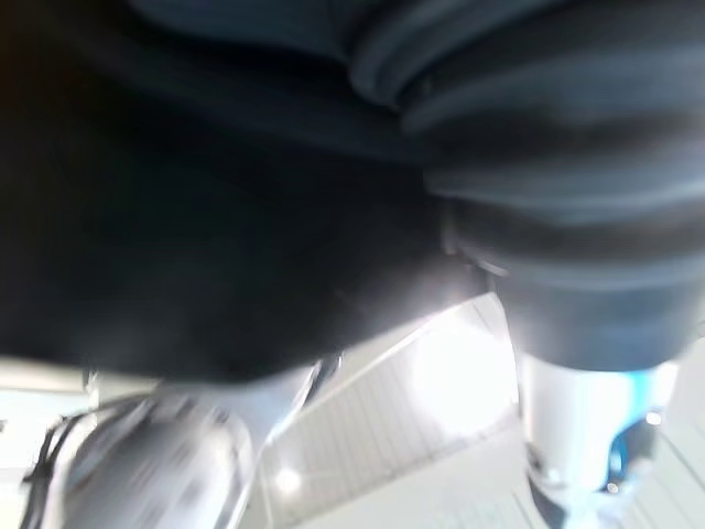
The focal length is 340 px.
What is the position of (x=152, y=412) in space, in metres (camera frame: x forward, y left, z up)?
(0.156, 0.094, -0.058)

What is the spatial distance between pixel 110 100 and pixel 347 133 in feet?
0.366

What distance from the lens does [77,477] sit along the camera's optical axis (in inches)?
5.75

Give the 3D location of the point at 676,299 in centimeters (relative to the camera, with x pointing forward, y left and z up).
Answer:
(6.6, -6.0, -0.3)

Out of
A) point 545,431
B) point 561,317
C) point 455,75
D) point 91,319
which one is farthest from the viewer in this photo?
point 91,319

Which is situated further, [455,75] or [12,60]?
[12,60]

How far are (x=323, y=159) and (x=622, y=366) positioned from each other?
91 mm

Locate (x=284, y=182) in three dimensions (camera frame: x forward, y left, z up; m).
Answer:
(0.108, 0.024, 0.032)

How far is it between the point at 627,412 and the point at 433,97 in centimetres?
9.6

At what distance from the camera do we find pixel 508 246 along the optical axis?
0.239 feet

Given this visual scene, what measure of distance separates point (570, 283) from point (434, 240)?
45 millimetres

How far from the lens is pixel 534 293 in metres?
0.077

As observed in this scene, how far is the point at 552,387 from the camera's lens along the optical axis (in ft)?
0.304

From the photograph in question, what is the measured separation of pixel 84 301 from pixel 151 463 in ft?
0.247

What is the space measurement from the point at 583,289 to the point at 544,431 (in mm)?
61

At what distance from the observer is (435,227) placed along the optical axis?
4.06 inches

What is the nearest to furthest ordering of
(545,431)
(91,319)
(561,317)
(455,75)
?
(455,75)
(561,317)
(545,431)
(91,319)

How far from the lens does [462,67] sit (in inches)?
2.17

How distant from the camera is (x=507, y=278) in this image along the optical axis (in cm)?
8.5

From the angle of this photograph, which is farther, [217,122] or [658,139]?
[217,122]

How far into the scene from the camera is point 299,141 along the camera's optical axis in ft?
0.336

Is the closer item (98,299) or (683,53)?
(683,53)

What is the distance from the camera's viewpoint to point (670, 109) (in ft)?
0.233
